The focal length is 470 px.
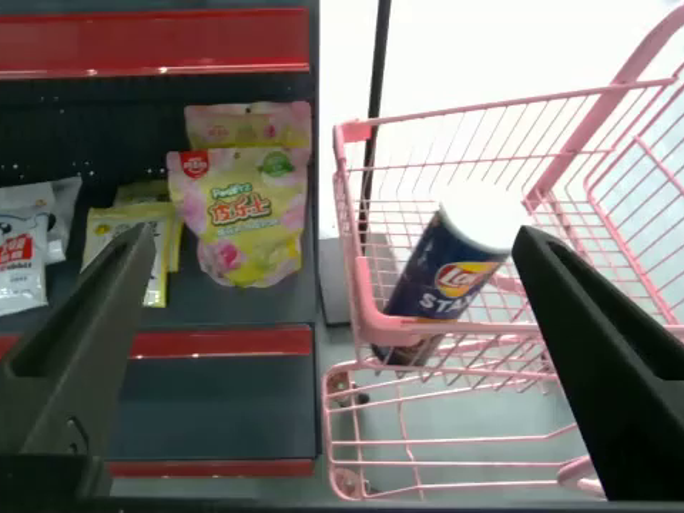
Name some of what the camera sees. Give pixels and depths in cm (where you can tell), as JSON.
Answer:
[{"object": "dark blue crisp tube", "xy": [448, 278], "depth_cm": 36.2}, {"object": "pink wire cart", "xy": [512, 106]}]

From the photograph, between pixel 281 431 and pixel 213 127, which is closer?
pixel 213 127

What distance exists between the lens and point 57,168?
0.732m

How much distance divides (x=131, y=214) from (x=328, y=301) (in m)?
0.616

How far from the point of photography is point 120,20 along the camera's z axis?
29.3 centimetres

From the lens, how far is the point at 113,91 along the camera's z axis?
2.110 feet

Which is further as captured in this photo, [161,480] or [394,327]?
[161,480]

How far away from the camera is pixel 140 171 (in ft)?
2.475

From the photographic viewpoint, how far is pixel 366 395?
3.461ft

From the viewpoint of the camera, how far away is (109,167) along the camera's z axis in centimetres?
74.3

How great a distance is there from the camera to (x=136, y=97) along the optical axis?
65.6 cm

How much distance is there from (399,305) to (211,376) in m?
0.683

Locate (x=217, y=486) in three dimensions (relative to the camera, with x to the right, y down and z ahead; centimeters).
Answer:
(-25.4, 46.9, 92.4)

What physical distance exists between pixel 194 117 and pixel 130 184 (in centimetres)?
23.4

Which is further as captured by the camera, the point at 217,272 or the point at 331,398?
the point at 331,398

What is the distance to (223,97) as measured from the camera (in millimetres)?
668

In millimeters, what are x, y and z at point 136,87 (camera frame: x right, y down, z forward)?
(-297, -243, 643)

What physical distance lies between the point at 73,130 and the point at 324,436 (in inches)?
27.84
